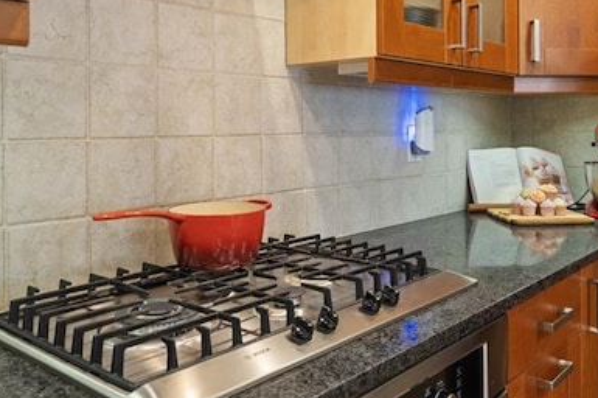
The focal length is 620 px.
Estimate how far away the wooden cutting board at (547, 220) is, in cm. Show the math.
Edge pixels: (490, 216), (594, 220)
Real size ≈ 33.8 cm
Size in pixels = √((594 − 490)² + (220 − 216)²) = 104 px
Depth = focal length × real size ÷ size in pixels = 620 × 33.8 ÷ 104 = 201.5 cm
